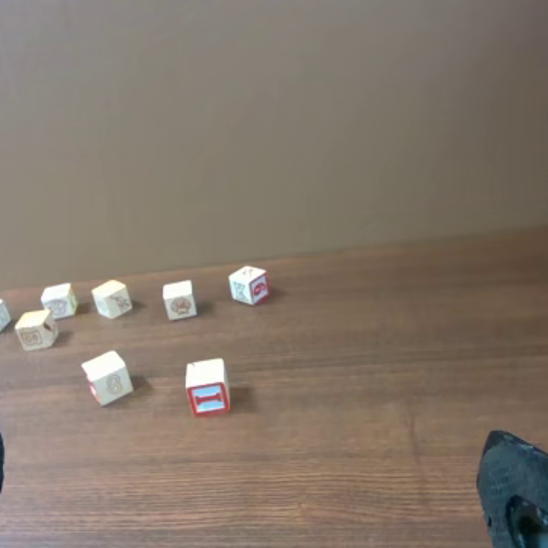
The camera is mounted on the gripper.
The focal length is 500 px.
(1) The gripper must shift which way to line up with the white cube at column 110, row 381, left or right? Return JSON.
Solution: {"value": "left"}
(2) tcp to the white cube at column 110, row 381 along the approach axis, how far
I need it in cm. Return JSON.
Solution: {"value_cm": 26.4}
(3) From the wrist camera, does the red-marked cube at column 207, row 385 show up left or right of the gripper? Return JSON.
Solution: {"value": "left"}
